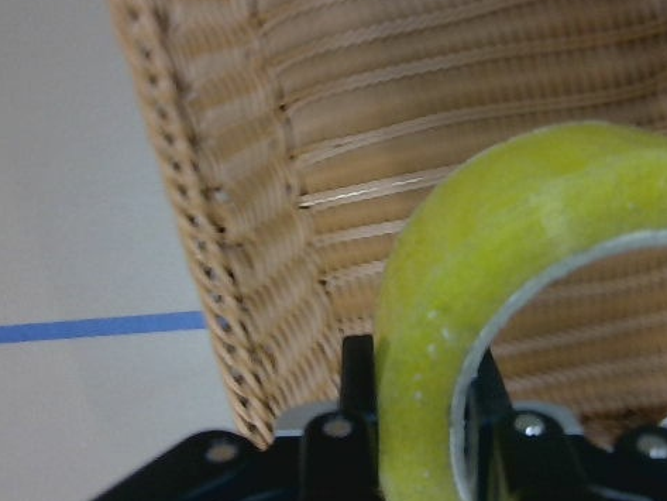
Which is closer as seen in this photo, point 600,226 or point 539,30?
point 600,226

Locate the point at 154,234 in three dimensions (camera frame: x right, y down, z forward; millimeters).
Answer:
(-70, -6, 265)

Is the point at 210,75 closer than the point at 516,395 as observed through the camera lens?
No

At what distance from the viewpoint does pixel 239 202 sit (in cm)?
21.8

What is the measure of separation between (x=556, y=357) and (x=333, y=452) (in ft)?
0.59

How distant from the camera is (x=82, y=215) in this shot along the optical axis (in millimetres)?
264

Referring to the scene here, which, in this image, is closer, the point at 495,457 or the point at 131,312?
the point at 495,457

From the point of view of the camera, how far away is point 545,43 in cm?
22.5

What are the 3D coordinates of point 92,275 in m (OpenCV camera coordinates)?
(-0.097, 0.010, 0.273)

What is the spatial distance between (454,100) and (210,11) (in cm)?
8.9

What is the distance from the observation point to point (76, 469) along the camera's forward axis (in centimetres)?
30.6

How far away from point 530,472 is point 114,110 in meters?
0.20

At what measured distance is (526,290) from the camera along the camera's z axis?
0.368 feet

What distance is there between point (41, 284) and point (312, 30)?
0.15 meters

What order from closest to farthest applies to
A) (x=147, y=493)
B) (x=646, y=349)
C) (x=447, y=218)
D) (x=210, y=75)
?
(x=147, y=493)
(x=447, y=218)
(x=210, y=75)
(x=646, y=349)

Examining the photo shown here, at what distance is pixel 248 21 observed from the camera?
0.23 m

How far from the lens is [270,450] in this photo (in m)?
0.11

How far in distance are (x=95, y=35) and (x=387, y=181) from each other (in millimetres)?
118

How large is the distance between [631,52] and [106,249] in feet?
0.69

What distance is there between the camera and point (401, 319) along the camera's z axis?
0.12 meters

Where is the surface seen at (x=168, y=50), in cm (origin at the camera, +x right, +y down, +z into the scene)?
(-4.8, -5.8, 19.2)

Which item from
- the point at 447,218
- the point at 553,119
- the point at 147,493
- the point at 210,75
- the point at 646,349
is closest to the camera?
the point at 147,493

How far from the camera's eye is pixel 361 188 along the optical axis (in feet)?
0.81
